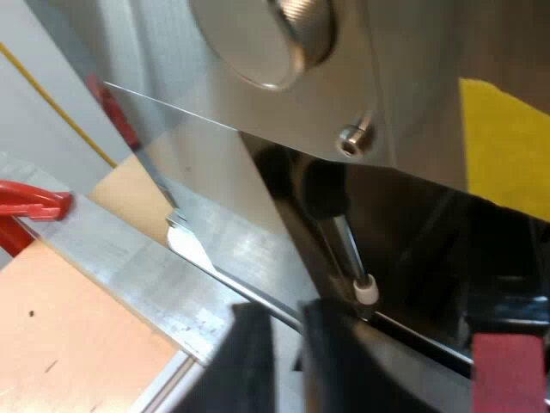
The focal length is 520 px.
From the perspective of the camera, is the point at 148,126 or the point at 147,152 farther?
the point at 147,152

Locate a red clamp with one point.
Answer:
(30,206)

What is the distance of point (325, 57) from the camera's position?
0.478ft

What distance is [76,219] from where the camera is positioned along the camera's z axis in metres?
0.454

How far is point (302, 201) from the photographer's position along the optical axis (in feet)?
0.746

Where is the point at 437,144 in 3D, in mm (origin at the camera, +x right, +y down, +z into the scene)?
(43, -21, 144)

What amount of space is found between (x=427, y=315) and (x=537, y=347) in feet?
0.482

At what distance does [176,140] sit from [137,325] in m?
0.218

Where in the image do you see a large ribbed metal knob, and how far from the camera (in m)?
[275,34], 0.133 m

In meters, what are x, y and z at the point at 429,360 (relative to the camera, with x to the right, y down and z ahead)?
(0.024, 0.023, 0.085)

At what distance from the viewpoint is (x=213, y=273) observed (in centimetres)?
38.1

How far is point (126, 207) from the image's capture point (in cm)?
49.3

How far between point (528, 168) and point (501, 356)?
0.063 meters

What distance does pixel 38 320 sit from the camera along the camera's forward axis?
0.462 m

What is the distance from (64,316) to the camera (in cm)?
45.7

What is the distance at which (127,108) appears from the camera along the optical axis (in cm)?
27.8

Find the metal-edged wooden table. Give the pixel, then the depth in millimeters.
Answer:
[68, 327], 448 millimeters

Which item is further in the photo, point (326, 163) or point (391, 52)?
point (326, 163)

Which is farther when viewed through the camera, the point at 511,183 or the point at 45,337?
the point at 45,337

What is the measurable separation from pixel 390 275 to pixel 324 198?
12.0 centimetres
